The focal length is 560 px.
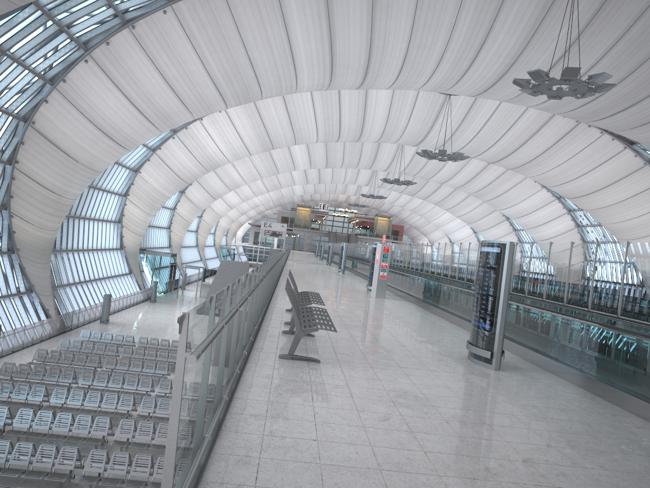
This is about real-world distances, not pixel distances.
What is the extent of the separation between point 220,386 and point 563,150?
157 ft

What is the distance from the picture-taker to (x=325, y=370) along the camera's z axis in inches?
267

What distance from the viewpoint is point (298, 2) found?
2570cm

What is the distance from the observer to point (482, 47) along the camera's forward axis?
28740 millimetres

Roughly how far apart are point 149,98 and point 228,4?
6716mm

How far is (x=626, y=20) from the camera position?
2615cm

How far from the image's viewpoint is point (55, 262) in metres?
34.3

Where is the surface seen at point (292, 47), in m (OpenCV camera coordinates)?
(-1.60, -9.83, 28.17)

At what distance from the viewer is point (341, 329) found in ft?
34.2

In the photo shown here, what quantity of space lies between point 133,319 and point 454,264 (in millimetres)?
25731

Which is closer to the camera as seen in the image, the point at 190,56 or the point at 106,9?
the point at 106,9

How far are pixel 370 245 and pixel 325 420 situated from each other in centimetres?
3755

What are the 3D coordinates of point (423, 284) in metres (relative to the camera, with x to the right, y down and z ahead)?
(3.10, 1.27, 17.70)

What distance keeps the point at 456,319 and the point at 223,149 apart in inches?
1462

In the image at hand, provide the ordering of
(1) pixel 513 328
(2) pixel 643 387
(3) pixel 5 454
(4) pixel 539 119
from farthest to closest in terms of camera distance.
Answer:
(4) pixel 539 119, (3) pixel 5 454, (1) pixel 513 328, (2) pixel 643 387

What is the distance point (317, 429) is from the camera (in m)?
4.57

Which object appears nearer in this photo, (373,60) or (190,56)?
(190,56)

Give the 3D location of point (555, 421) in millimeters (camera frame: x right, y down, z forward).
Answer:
(2336, 1801, 5714)

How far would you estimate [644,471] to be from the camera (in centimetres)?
450

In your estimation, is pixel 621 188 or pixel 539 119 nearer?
pixel 539 119

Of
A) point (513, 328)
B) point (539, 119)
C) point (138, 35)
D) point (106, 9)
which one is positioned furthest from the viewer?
point (539, 119)

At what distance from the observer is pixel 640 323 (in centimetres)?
865

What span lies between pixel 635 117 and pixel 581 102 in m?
3.18
